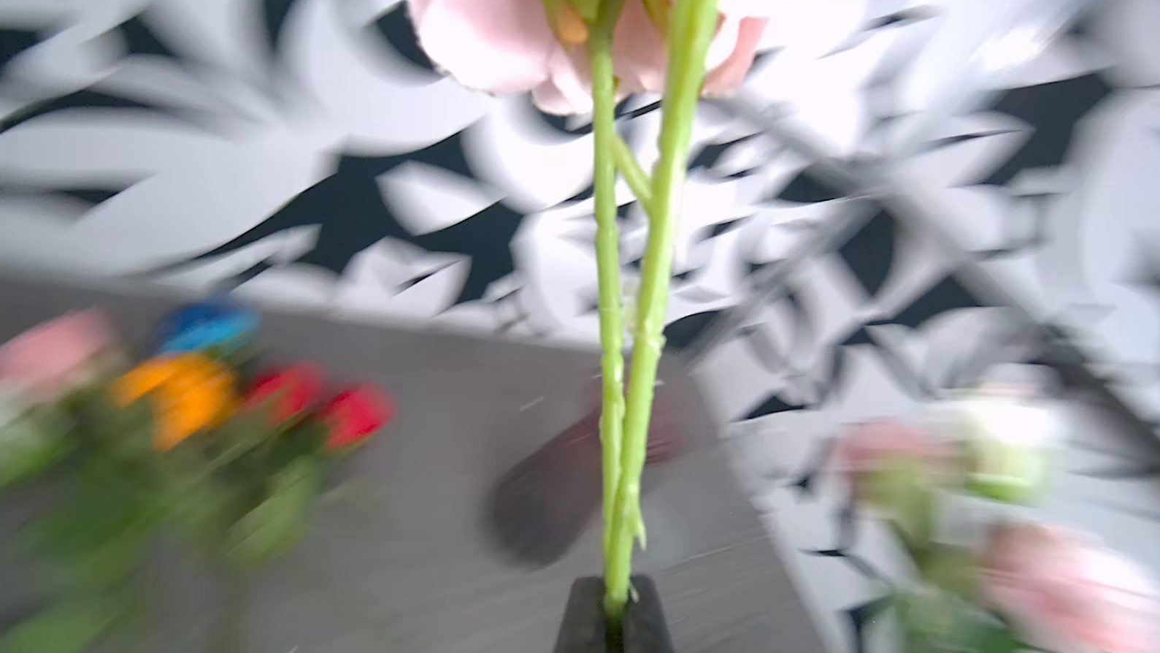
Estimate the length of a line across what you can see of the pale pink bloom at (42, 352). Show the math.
Physical size ~ 4.6 cm
Opposite edges: (31, 329), (64, 394)
Size in pixels = sqrt((64 - 31)**2 + (394 - 329)**2) = 73 px
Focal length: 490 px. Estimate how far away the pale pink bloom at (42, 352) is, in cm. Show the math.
Depth = focal length * physical size / size in pixels = 490 * 4.6 / 73 = 30.9 cm
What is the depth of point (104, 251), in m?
0.455
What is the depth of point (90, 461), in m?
0.342
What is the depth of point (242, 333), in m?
0.478
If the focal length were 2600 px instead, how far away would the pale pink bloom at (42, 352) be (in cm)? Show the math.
Depth = focal length * physical size / size in pixels = 2600 * 4.6 / 73 = 163.8 cm
